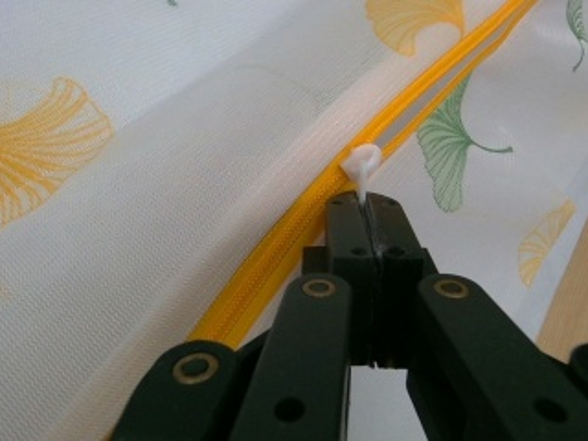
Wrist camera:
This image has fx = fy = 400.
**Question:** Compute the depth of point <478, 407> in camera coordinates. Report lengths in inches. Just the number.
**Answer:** 1.9

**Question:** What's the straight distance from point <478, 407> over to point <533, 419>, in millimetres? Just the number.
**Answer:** 7

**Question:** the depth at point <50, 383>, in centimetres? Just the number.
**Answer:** 10.2

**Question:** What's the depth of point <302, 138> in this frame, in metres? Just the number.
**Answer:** 0.127

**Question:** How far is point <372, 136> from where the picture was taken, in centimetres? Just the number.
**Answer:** 14.6

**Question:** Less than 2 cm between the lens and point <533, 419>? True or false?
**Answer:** false

